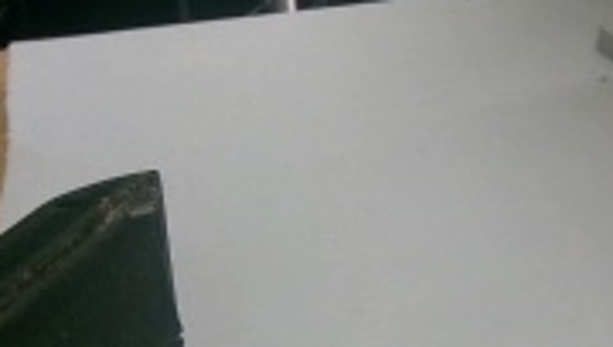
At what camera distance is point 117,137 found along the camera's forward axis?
0.30m

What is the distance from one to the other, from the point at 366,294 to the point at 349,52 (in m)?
0.18

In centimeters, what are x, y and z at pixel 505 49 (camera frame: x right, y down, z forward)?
(9.7, -6.1, 34.9)

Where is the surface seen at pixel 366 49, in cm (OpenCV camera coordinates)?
(3.0, -6.0, 36.1)

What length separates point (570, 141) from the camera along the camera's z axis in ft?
0.87

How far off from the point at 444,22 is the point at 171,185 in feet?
0.63

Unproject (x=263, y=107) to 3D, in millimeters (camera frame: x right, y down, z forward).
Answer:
(-16, -27, 314)

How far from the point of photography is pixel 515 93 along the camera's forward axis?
12.00 inches

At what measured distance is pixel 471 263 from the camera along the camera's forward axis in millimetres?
209

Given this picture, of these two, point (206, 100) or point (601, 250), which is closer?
point (601, 250)

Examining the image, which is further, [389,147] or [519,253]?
[389,147]

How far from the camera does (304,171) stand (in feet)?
0.87

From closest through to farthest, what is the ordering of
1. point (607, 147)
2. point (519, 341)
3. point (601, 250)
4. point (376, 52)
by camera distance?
point (519, 341)
point (601, 250)
point (607, 147)
point (376, 52)

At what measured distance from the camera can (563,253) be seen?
20.8cm

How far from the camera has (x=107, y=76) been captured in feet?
1.17

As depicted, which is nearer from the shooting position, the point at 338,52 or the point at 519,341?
the point at 519,341

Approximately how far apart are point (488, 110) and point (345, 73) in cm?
7.3

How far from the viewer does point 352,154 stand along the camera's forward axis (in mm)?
272

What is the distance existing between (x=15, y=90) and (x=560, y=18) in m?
0.27

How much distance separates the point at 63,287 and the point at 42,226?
0.01m

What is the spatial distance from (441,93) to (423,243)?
10.8 centimetres

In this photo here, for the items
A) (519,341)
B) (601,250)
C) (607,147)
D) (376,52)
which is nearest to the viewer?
(519,341)

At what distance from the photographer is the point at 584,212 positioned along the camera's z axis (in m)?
0.22
